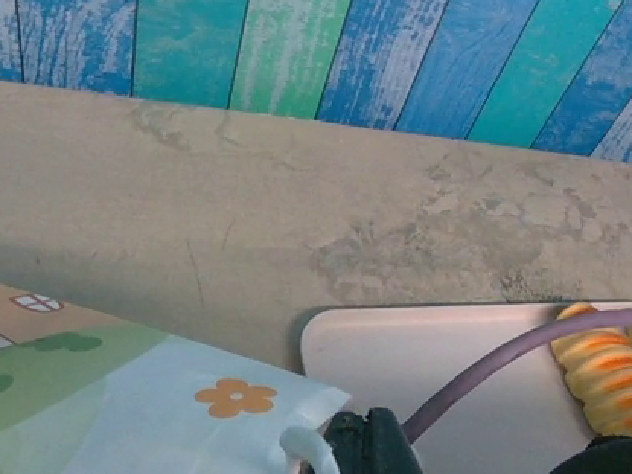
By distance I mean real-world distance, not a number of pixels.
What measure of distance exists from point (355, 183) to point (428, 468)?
277 mm

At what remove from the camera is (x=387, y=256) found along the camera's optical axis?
0.53 meters

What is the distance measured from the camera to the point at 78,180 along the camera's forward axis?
1.618 feet

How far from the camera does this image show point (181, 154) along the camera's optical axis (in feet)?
1.78

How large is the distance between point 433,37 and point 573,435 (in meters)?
0.40

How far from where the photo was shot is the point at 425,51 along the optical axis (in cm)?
61.0

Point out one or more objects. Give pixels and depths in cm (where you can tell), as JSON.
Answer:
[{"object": "bag", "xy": [99, 465]}, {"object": "tray", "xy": [387, 349], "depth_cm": 45.9}]

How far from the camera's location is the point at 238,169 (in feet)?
1.80

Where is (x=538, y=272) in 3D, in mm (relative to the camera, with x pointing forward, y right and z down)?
(564, 216, 34)

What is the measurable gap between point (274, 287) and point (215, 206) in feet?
0.30

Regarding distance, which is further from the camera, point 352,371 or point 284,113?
point 284,113

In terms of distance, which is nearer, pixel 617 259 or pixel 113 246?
pixel 113 246

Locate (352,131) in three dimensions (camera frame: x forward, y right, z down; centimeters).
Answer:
(63.3, 4.0, -11.2)

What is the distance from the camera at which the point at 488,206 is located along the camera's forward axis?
60.9 centimetres

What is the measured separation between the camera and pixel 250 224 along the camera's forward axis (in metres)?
0.51

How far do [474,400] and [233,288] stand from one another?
0.20 m

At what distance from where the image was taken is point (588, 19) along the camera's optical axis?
0.61 m

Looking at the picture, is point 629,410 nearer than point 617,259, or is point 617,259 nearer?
point 629,410
